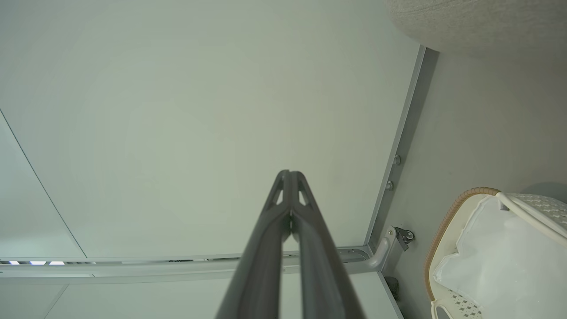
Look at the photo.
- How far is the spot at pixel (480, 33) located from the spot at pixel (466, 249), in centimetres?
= 40.7
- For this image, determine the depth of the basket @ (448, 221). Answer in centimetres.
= 40.5
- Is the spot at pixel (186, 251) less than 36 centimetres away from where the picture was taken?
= no
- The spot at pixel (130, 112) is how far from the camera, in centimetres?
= 57.7
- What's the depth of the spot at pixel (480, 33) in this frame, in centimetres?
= 19.0
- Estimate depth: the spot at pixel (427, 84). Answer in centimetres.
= 63.6
